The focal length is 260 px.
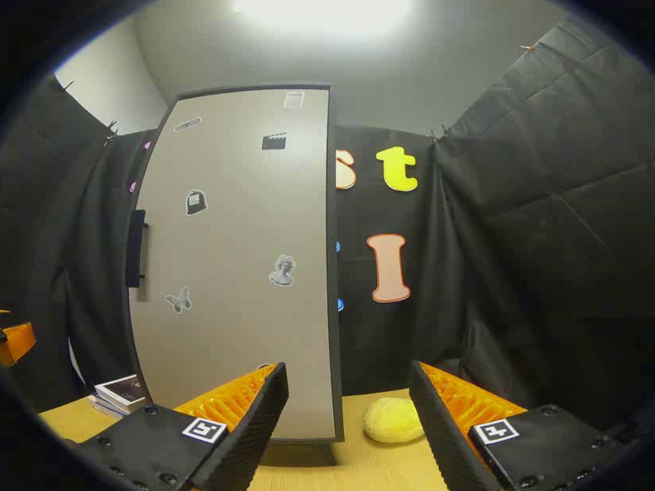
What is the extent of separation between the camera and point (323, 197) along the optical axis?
1.296 ft

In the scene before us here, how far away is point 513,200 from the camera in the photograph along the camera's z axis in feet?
1.858

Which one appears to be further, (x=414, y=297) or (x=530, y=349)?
(x=414, y=297)

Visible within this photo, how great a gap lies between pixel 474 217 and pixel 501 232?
16.0 centimetres

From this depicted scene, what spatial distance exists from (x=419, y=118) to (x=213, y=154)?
1.183 meters

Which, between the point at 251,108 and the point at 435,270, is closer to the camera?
the point at 251,108

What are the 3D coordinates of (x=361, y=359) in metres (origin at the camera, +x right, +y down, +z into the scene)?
(0.124, 0.504, 0.887)

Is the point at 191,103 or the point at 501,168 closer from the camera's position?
the point at 191,103

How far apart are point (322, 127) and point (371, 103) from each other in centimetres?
94.3

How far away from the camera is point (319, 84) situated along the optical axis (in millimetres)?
448

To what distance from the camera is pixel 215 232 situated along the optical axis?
37.4 cm

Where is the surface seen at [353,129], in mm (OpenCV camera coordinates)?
(109, -626, 1074)

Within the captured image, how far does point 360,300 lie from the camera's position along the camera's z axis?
3.035ft

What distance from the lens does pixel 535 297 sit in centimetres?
48.4

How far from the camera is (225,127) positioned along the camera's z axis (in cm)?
41.5

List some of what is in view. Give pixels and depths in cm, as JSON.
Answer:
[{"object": "cabinet", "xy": [239, 262], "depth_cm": 36.9}]

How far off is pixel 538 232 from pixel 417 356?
0.715 metres

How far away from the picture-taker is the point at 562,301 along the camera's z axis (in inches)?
14.98
